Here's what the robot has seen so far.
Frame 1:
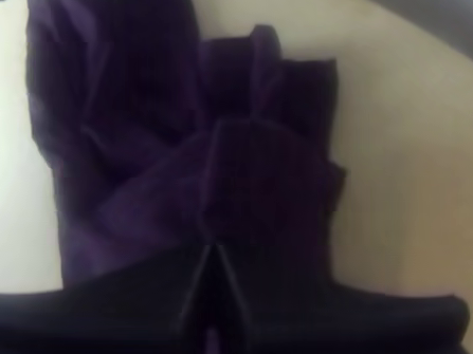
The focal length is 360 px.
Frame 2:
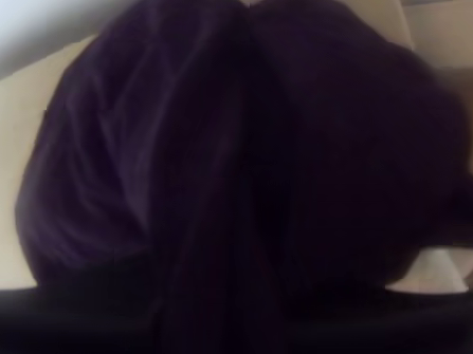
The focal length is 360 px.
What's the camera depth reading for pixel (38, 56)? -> 0.743 m.
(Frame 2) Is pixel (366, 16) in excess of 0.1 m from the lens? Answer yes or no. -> Yes.
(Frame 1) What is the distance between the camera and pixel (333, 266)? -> 0.244 m.
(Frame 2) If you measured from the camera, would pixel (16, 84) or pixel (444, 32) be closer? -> Pixel (16, 84).
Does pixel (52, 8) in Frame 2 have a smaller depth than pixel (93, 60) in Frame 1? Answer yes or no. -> No.
